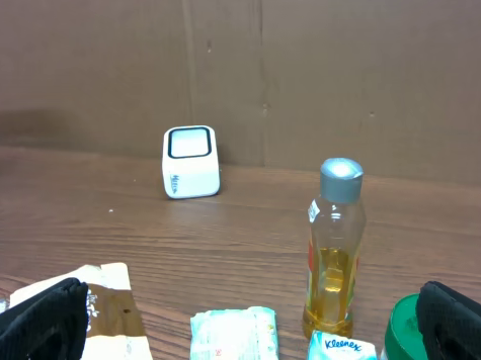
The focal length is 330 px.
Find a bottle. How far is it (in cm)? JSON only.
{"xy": [336, 211], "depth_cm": 24.1}
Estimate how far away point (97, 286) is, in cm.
33.0
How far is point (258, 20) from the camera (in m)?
0.55
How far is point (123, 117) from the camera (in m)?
0.71
